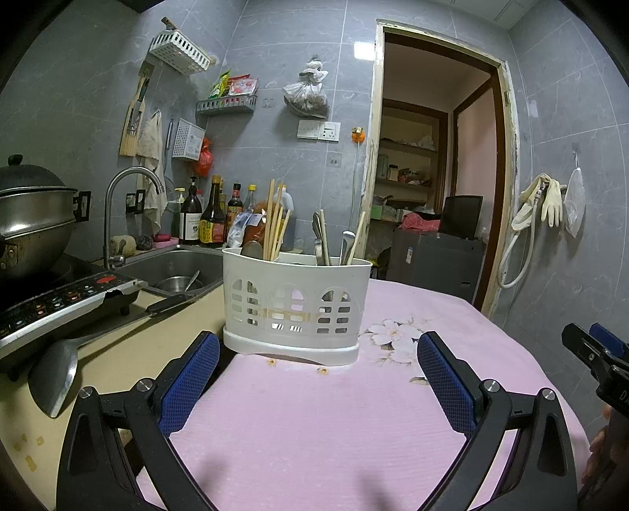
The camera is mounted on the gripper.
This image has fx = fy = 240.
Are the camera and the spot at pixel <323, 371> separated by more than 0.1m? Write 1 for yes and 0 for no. 1
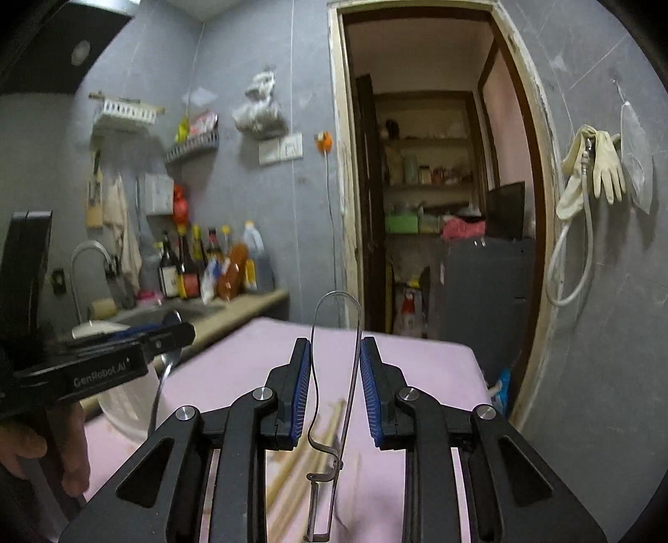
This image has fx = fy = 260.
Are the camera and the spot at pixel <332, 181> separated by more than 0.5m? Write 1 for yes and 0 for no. 1
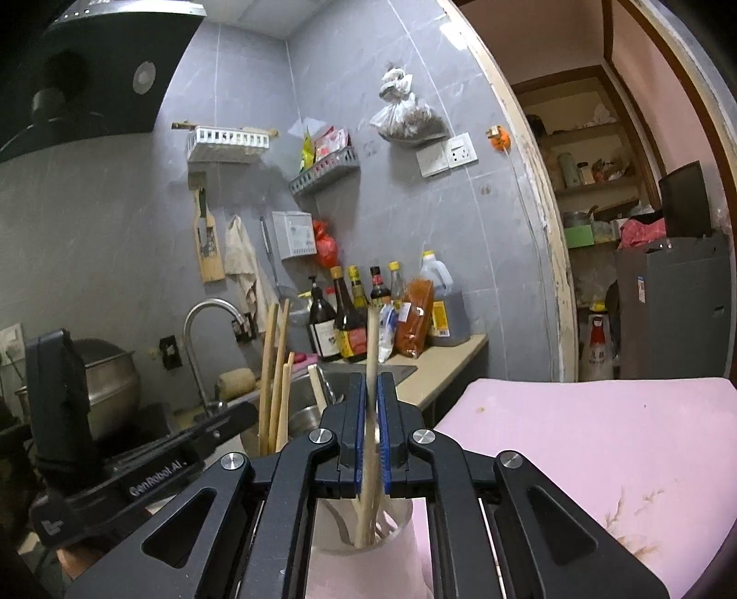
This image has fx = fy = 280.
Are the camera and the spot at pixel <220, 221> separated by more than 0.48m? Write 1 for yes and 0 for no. 1
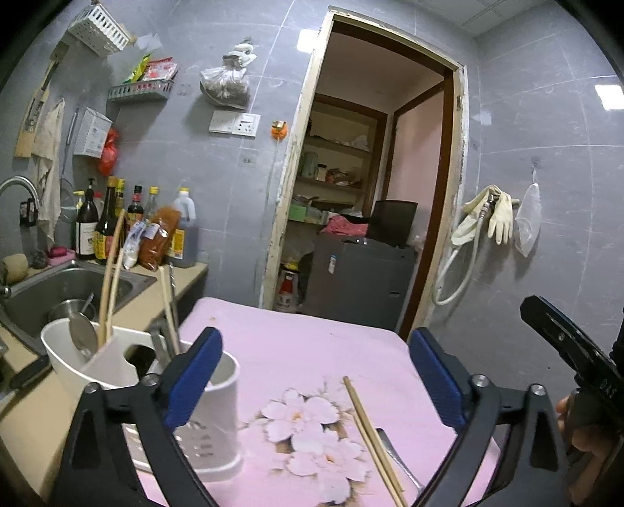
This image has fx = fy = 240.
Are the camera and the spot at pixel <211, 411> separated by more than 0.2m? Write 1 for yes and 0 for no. 0
